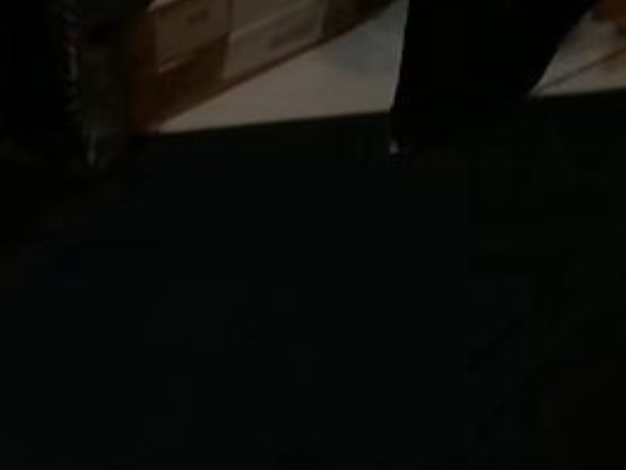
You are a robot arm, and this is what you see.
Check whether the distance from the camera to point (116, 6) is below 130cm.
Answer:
Yes.
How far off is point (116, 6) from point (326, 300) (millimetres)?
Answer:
Somewhere around 241mm.
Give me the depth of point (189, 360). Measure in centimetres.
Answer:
61.1cm from the camera.
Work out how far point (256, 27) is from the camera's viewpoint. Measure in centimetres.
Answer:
Somewhere near 73.3cm.
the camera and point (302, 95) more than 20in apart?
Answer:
Yes.
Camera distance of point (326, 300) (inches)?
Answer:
Close to 25.9in.
